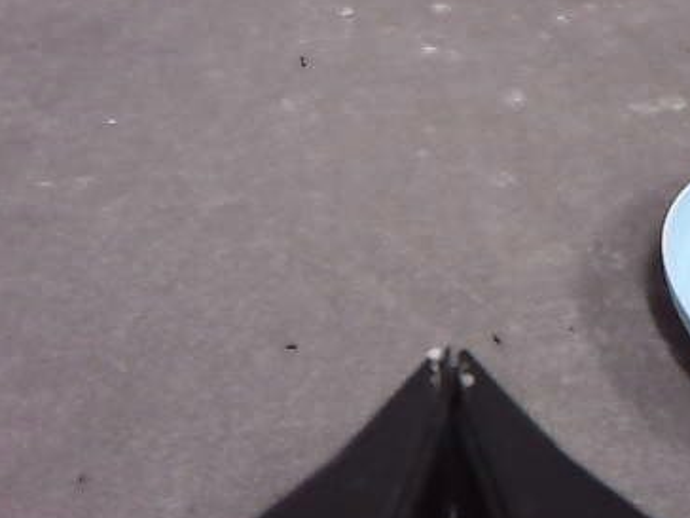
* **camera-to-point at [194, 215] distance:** 38 centimeters
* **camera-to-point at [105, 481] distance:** 27 centimeters
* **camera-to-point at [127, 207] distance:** 39 centimeters
